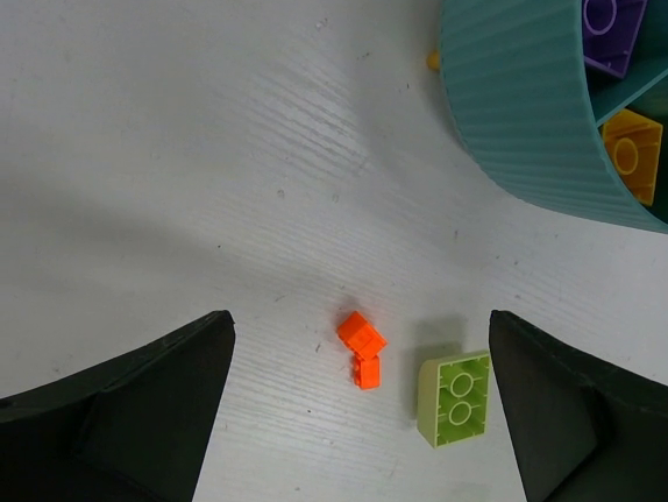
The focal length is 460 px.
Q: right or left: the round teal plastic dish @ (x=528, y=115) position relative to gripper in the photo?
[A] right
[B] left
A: [A] right
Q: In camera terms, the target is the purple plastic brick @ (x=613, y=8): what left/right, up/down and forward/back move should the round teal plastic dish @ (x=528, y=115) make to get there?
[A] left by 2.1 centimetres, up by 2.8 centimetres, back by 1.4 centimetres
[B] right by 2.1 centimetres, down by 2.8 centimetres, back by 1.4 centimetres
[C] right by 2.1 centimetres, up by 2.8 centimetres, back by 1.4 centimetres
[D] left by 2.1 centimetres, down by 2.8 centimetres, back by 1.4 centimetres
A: [C] right by 2.1 centimetres, up by 2.8 centimetres, back by 1.4 centimetres
